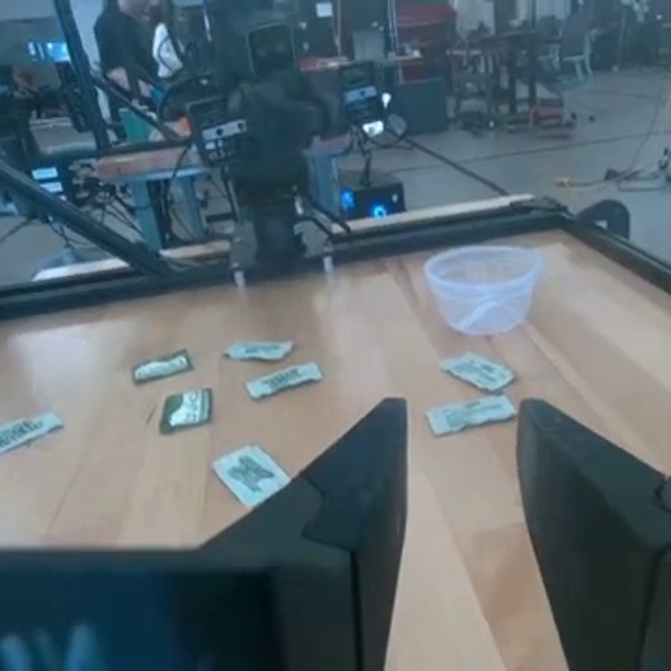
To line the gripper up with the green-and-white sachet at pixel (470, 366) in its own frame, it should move 3.9 centimeters to the right and 14.4 centimeters down.
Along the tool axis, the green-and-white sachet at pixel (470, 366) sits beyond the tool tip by 36.0 centimeters.
